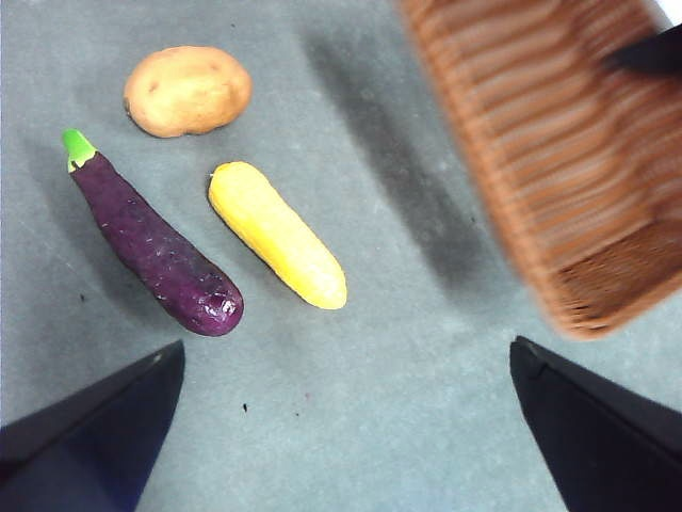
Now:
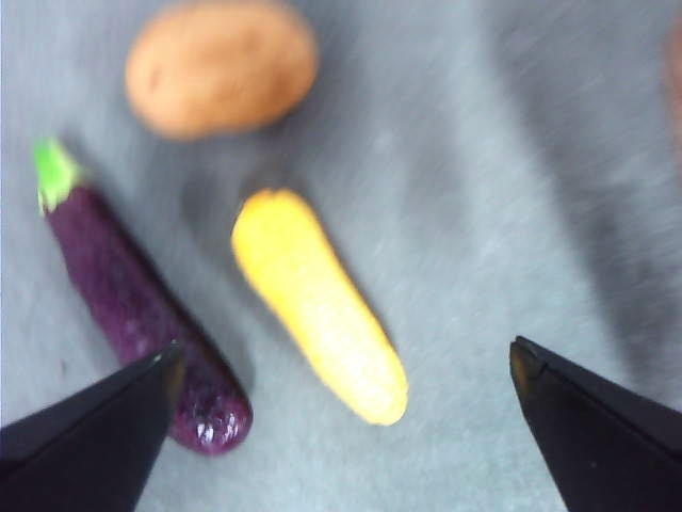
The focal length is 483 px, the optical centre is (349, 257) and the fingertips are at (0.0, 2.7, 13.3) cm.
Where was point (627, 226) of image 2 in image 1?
[455, 193]
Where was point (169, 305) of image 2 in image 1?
[172, 231]
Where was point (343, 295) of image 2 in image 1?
[295, 219]
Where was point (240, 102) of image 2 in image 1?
[209, 103]
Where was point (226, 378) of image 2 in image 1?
[221, 274]
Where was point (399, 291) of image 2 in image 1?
[324, 236]
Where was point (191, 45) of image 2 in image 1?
[178, 65]
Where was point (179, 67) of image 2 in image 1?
[171, 77]
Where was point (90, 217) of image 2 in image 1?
[110, 171]
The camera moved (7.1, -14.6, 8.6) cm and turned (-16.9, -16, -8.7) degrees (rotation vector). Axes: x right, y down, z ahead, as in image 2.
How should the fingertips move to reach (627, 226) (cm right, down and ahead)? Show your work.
In image 1: (455, 193)
Lens distortion: small
Corrected for the turn = (455, 193) rotated by (16.9, 16, 8.7) degrees = (651, 52)
Shift in y = 52 − 226 = -174 px
Pixels from centre = 52 − 257 = -205 px
Depth = (focal length × move down − pixels from centre × move ahead) / shift = (483 × (-14.6) − (-205) × 8.6) / (-174) = (-7051.8 − (-1763)) / (-174) = -5288.8 / (-174) = 30.4 cm
Right of the camera = (x − centre x) × depth / focal length = (627 − 349) × 30.4 / 483 = 17.5 cm
Down from the camera = (y − centre y) × depth / focal length = (226 − 257) × 30.4 / 483 = -2.0 cm
From the fingertips = (right, down, depth) − fingertips = (17.5, -2.0, 30.4) − (0.0, 2.7, 13.3) = (17.5, -4.7, 17.1) cm
Between the fingers? no
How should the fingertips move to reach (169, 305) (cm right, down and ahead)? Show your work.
In image 1: (172, 231)
Lens distortion: small
Corrected for the turn = (172, 231) rotated by (16.9, 16, 8.7) degrees = (325, 70)
Shift in y = 70 − 305 = -235 px
Pixels from centre = 70 − 257 = -187 px
Depth = (focal length × move down − pixels from centre × move ahead) / shift = (483 × (-14.6) − (-187) × 8.6) / (-235) = (-7051.8 − (-1608.2)) / (-235) = -5443.6 / (-235) = 23.2 cm
Right of the camera = (x − centre x) × depth / focal length = (169 − 349) × 23.2 / 483 = -8.6 cm
Down from the camera = (y − centre y) × depth / focal length = (305 − 257) × 23.2 / 483 = 2.3 cm
From the fingertips = (right, down, depth) − fingertips = (-8.6, 2.3, 23.2) − (0.0, 2.7, 13.3) = (-8.6, -0.4, 9.9) cm
Between the fingers? no
